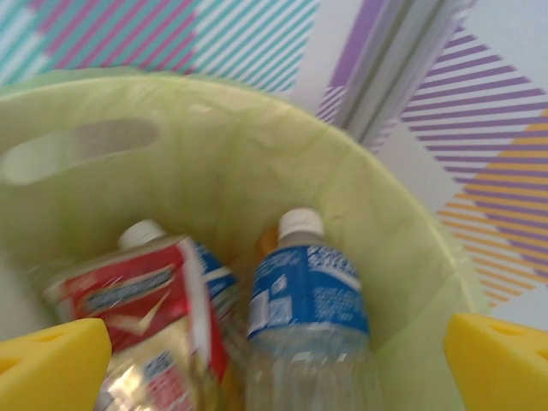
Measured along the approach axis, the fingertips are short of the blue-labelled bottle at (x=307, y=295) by 6.8 centimetres.
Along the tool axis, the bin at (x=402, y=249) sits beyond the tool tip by 8.8 centimetres.
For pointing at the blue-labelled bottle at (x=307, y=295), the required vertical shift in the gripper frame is down.
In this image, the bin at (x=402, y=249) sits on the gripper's right.
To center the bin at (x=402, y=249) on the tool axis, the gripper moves 7.1 centimetres right and 3.1 centimetres down.
